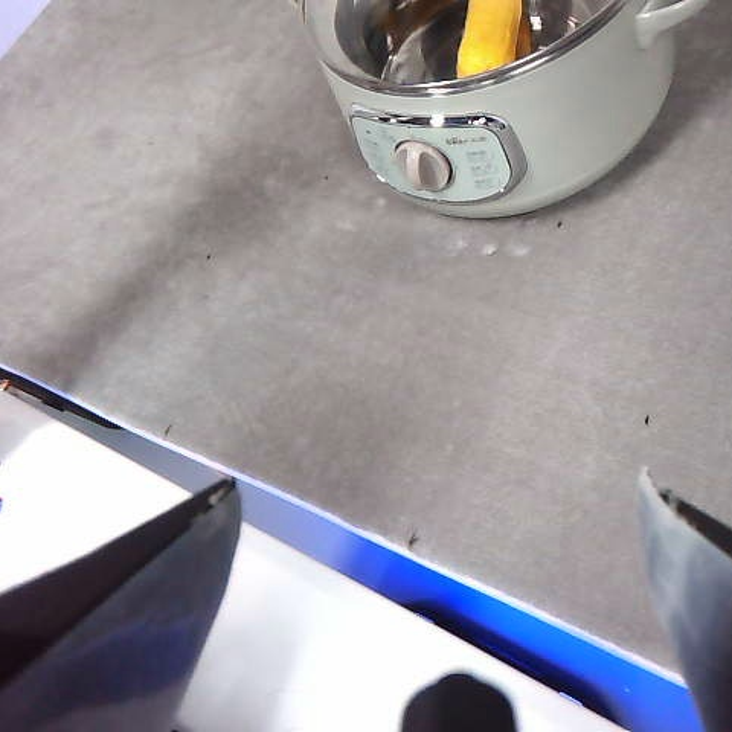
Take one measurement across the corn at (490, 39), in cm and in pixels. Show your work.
Real span ~ 4.5 cm
Edge pixels: (461, 39), (519, 39)
Span in the image = 519 - 461 = 58 px
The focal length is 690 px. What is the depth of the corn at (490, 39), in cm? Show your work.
Depth = focal length * real span / span in the image = 690 * 4.5 / 58 = 53.5 cm
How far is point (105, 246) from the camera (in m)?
0.629
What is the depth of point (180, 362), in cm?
54.3
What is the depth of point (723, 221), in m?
0.464
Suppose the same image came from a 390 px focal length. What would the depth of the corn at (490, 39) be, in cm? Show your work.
Depth = focal length * real span / span in the image = 390 * 4.5 / 58 = 30.3 cm
